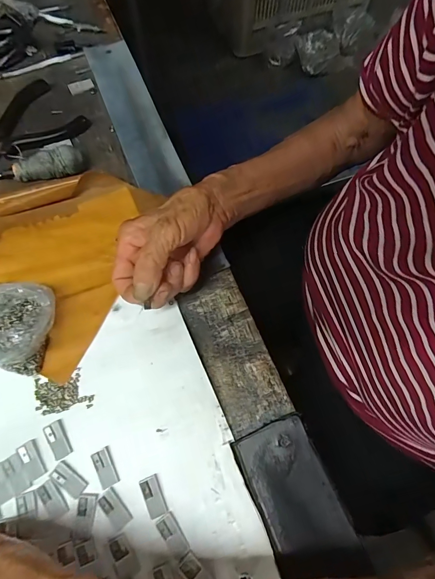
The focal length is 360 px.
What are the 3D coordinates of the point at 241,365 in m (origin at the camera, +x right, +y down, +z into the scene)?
(0.021, 0.066, 0.312)

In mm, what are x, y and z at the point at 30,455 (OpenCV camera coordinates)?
(-146, 130, 286)

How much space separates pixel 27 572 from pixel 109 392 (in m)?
0.120

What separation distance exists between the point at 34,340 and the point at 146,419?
0.366 feet

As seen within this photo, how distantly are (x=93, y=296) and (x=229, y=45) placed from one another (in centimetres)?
139.2

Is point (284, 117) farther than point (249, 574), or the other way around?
point (284, 117)

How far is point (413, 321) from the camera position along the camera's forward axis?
248mm

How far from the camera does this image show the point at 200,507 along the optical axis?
27.5cm

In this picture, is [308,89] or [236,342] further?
[308,89]

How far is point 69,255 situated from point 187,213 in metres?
0.143

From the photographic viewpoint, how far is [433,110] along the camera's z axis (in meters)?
0.213

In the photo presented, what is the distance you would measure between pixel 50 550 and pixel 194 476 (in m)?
0.111

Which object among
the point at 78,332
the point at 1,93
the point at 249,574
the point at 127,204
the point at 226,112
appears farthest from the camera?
the point at 226,112

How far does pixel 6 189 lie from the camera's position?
1.197 ft

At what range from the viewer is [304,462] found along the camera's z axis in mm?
278

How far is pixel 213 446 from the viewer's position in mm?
288

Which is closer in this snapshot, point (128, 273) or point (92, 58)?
point (128, 273)

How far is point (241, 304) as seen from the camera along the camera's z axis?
33.3cm

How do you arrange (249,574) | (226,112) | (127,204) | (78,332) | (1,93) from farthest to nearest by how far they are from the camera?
(226,112)
(1,93)
(127,204)
(78,332)
(249,574)

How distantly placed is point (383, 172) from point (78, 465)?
32.2cm

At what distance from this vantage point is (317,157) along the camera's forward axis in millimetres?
356

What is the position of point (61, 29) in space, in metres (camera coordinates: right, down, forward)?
(-0.206, -0.346, 0.467)

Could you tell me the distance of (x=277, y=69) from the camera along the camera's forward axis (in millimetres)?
1306
